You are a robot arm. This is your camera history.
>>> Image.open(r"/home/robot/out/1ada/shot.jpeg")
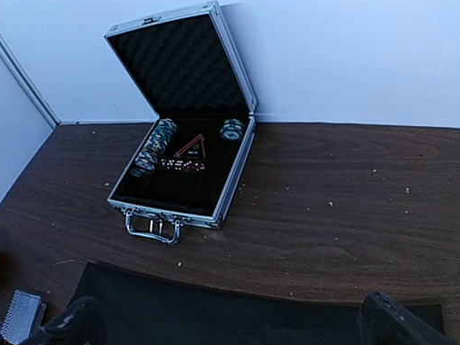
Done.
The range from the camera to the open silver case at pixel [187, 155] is 0.536 m.
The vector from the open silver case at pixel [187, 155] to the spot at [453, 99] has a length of 0.455 m.
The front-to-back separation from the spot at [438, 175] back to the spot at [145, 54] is 0.089 m.
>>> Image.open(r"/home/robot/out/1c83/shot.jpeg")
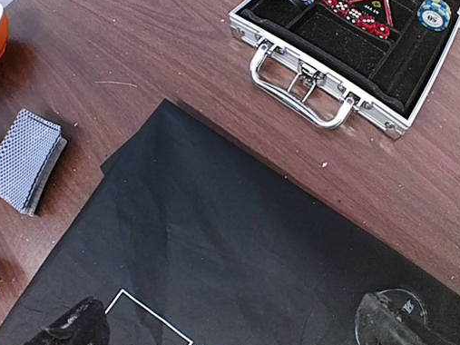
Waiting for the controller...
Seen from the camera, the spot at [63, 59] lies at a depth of 0.331 m.
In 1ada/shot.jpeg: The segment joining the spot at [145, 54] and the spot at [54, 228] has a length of 0.374 m.
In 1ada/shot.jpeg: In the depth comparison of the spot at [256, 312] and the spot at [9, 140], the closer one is the spot at [256, 312].
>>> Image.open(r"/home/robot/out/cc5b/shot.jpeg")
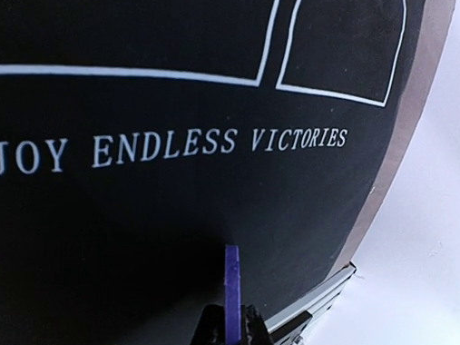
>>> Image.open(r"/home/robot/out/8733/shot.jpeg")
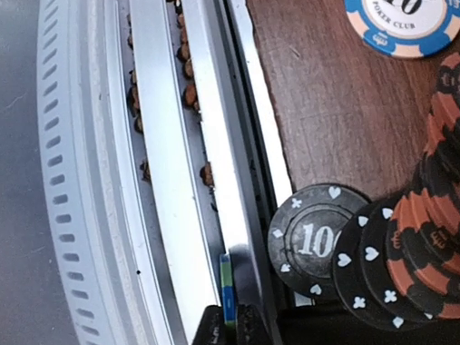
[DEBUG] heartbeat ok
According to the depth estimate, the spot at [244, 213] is 0.107 m from the camera.
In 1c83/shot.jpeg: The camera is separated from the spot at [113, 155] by 0.267 m.
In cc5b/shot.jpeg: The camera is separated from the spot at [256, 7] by 0.066 m.
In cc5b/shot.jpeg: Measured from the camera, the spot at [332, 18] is 0.084 m away.
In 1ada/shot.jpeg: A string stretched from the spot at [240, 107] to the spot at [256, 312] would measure 0.328 m.
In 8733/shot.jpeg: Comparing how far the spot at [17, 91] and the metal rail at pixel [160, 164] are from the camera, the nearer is the metal rail at pixel [160, 164].
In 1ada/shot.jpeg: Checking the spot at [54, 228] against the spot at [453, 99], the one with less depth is the spot at [453, 99].
